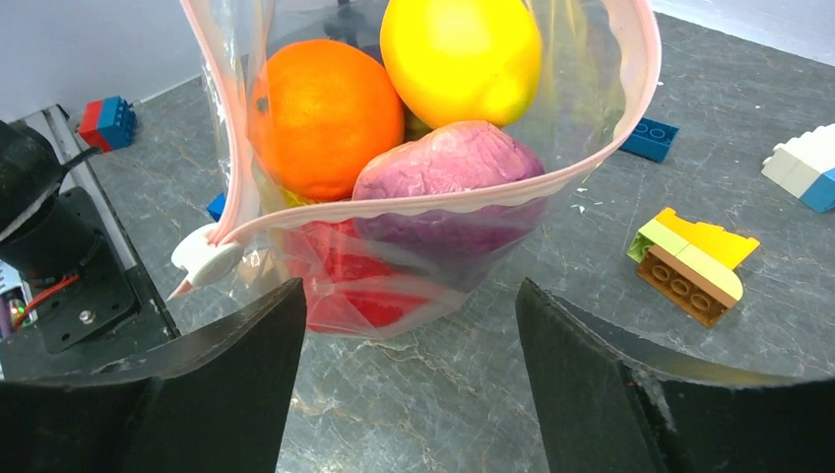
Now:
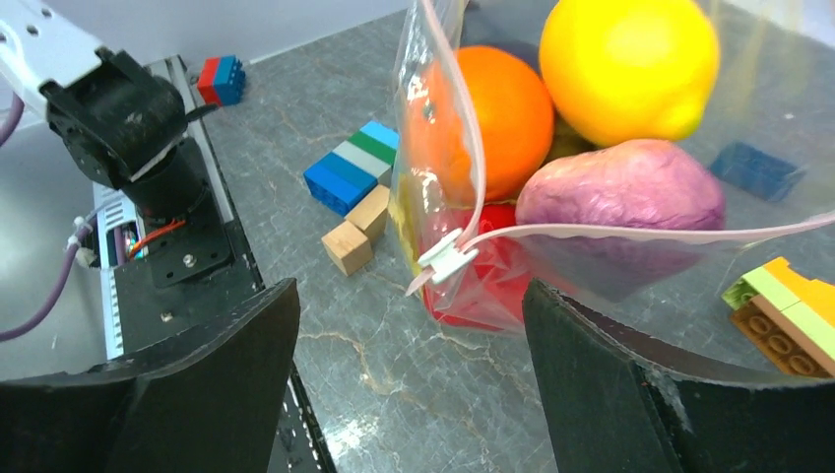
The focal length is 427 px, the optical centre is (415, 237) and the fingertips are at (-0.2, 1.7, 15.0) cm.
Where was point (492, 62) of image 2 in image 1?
[325, 53]
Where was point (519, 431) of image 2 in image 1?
[457, 422]
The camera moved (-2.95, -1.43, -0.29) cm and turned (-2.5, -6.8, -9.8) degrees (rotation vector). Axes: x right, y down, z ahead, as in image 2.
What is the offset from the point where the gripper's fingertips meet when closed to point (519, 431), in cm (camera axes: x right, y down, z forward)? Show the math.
Same point in image 1: (457, 422)
Lens distortion: small
With the camera's turn undone = (457, 422) rotated by (2.5, 6.8, 9.8) degrees = (477, 412)
Shift in x = 477 − 519 = -42 px
Pixels from centre = 477 − 415 = 62 px
Depth = (focal length × move right − pixels from centre × move ahead) / shift = (427 × (-2.95) − 62 × (-0.29)) / (-42) = (-1259.65 − (-17.98)) / (-42) = -1241.67 / (-42) = 29.6 cm
Right of the camera = (x − centre x) × depth / focal length = (519 − 415) × 29.6 / 427 = 7.2 cm
Down from the camera = (y − centre y) × depth / focal length = (431 − 237) × 29.6 / 427 = 13.4 cm
From the fingertips = (right, down, depth) − fingertips = (7.2, 13.4, 29.6) − (-0.2, 1.7, 15.0) = (7.4, 11.7, 14.6) cm
Between the fingers? no
